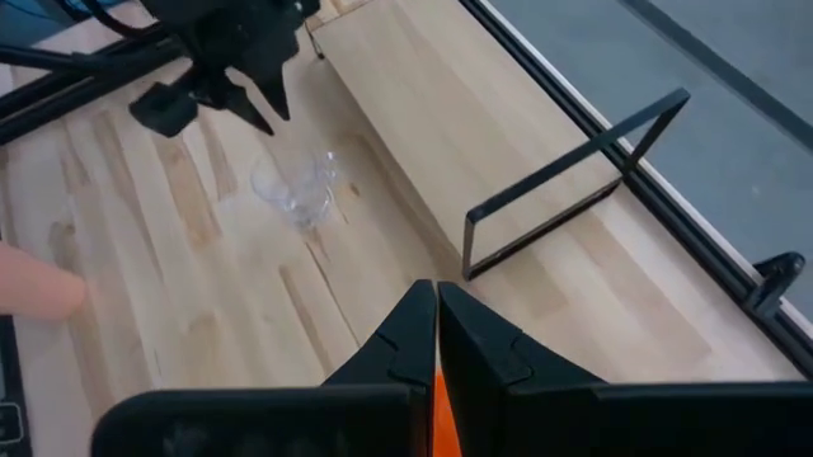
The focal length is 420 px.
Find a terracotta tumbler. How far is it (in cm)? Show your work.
Pixel: (43, 292)
Edges: (37, 318), (43, 262)
Size in the image = √((43 − 37)² + (318 − 262)²) = 56 px
Actual size ≈ 6.4 cm
Depth = focal length × actual size / size in the image = 420 × 6.4 / 56 = 48.0 cm
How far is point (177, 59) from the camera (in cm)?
65.0
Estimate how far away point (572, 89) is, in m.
0.532
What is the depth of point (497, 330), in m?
0.077
